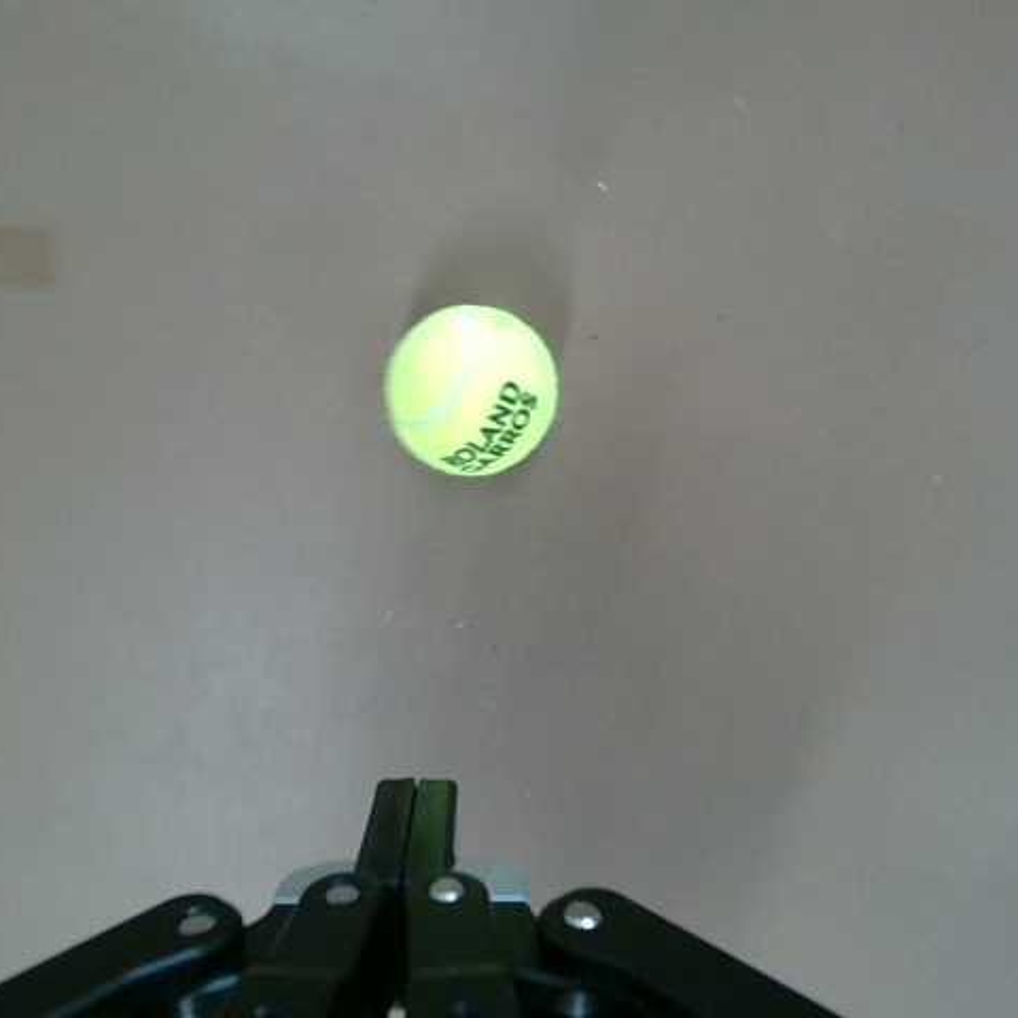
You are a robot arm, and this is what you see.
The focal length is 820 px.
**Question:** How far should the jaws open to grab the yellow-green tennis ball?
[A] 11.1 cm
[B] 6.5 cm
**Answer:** B

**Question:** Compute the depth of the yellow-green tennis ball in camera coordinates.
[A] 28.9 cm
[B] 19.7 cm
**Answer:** A

